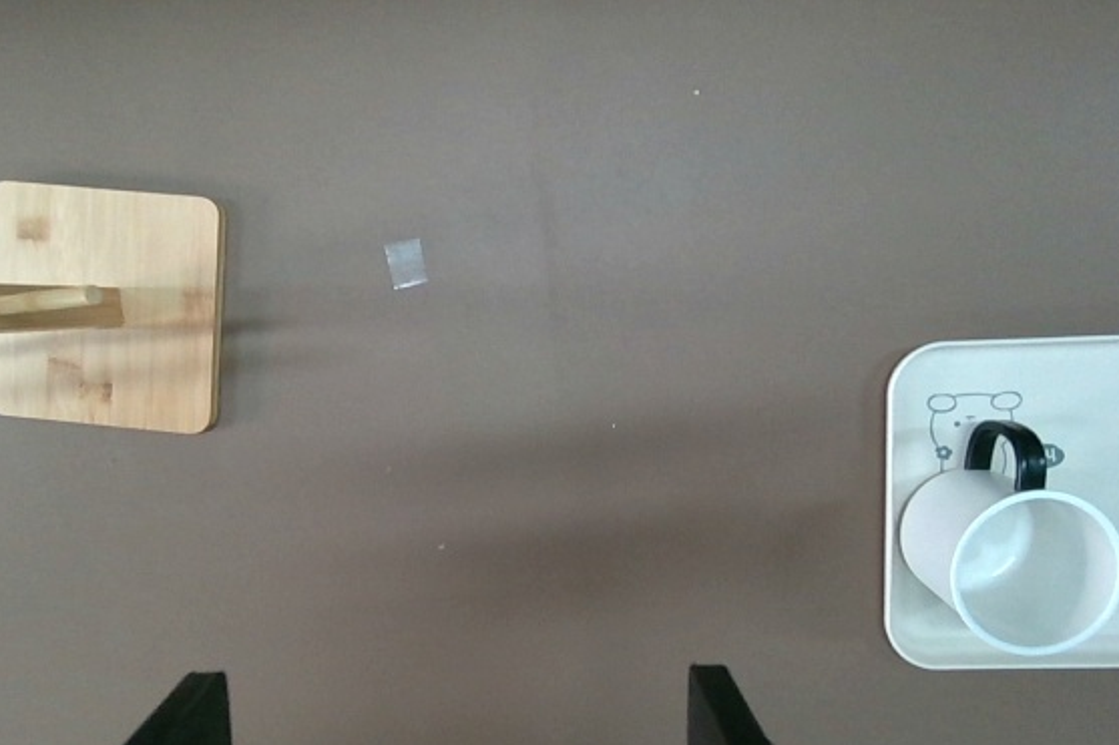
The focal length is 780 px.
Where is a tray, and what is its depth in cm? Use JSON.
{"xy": [1079, 388], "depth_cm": 49.9}
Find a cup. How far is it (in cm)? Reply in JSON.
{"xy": [1025, 559], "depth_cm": 50.9}
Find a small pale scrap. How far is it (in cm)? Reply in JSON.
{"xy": [406, 258], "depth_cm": 51.7}
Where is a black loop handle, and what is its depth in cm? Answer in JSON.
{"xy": [1031, 454], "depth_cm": 43.7}
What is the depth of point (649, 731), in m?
0.542
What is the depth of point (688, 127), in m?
0.498
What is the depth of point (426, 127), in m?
0.508
